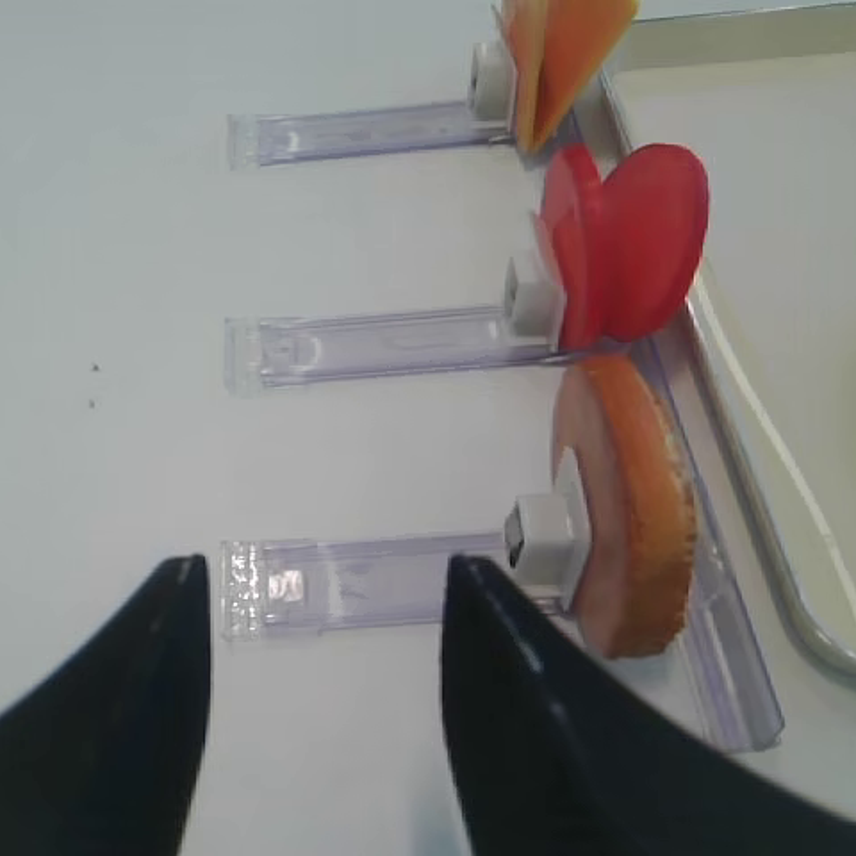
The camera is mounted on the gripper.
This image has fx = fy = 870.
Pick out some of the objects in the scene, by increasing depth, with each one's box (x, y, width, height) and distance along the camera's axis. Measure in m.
1. brown round slider piece: [551, 355, 146, 303]; 0.247 m
2. red heart-shaped piece: [540, 144, 170, 206]; 0.341 m
3. clear plastic rail: [225, 305, 347, 91]; 0.396 m
4. orange plastic piece: [503, 0, 135, 152]; 0.419 m
5. clear plastic rail: [228, 102, 282, 67]; 0.484 m

